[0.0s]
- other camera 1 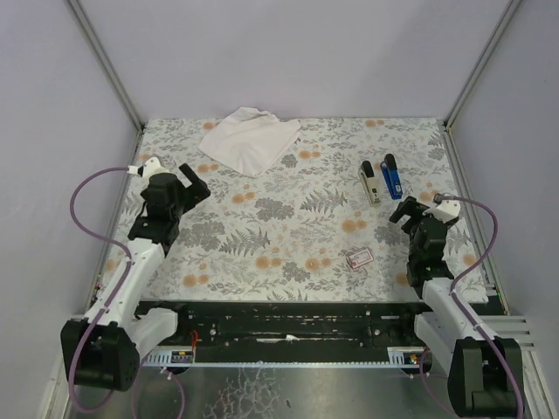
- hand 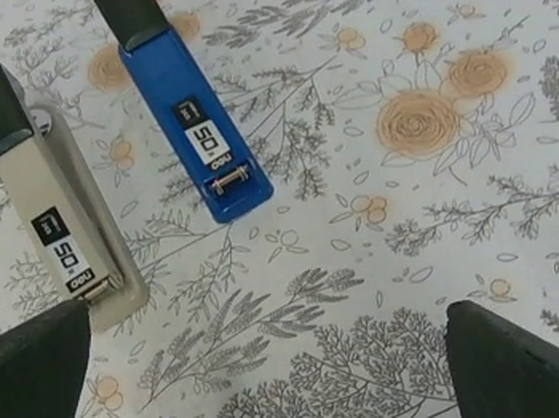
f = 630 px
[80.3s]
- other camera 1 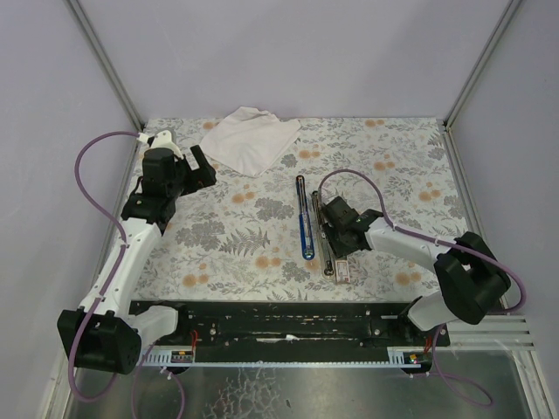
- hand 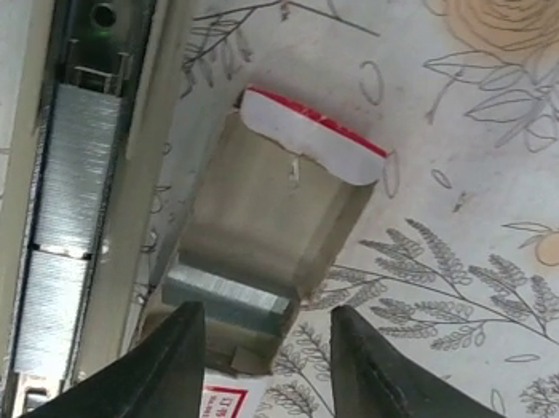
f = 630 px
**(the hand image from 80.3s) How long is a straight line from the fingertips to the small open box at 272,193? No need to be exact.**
3 centimetres

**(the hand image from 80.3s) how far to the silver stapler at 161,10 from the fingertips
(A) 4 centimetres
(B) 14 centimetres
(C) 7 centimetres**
(C)

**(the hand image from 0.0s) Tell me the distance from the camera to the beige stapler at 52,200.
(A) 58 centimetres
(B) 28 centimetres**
(B)

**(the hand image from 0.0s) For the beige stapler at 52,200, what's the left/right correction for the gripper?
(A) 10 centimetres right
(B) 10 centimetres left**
(B)

